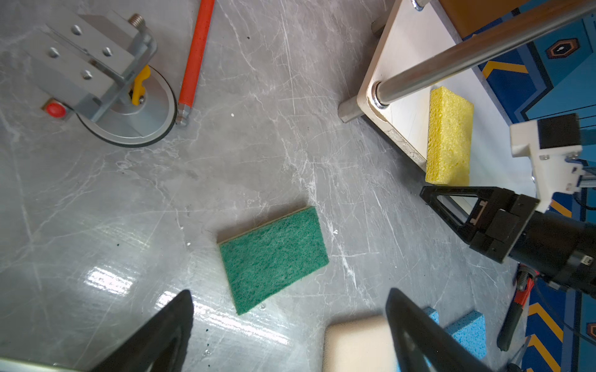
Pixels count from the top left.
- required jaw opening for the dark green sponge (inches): 2.7
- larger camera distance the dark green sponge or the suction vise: dark green sponge
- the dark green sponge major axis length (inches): 4.4
